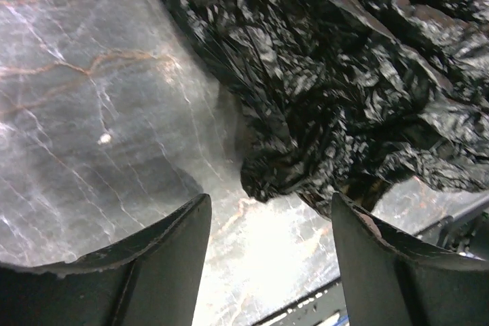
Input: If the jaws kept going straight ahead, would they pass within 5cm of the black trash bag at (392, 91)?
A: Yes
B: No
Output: B
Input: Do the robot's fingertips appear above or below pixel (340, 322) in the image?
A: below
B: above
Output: B
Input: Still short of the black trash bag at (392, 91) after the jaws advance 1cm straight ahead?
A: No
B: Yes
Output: B
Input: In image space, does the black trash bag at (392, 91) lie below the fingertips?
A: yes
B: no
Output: B
